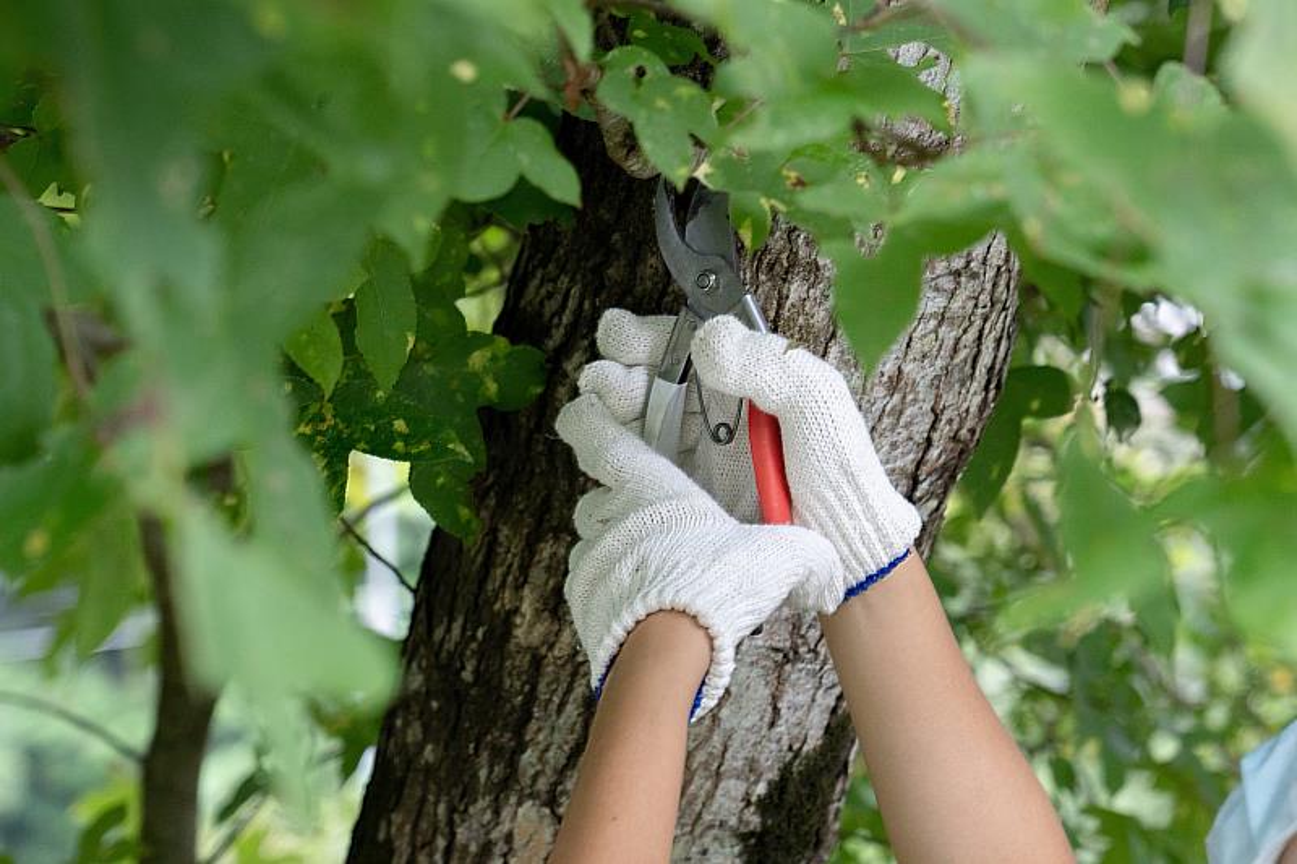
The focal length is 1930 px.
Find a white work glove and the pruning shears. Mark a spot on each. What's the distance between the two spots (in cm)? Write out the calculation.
White work glove: at (804, 427), depth ≈ 94.7 cm
Pruning shears: at (709, 300), depth ≈ 97.8 cm
Gap across the image ≈ 7.9 cm
Depth gap = 97.8 - 94.7 = 3.1 cm
Straight-line distance = √(gap across the image² + depth gap²) = √(7.9² + 3.1²) = 8.5 cm
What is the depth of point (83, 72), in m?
0.507
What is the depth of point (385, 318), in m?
0.851
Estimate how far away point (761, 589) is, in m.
0.930
